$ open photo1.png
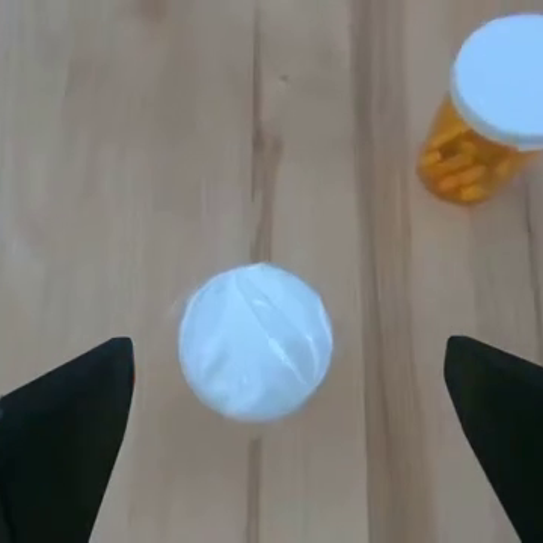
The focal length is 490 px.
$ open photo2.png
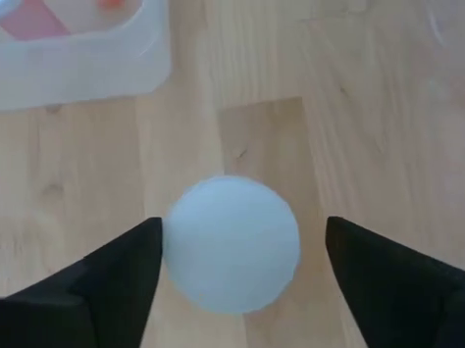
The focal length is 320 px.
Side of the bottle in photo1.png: right.
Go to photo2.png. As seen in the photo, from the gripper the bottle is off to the left.
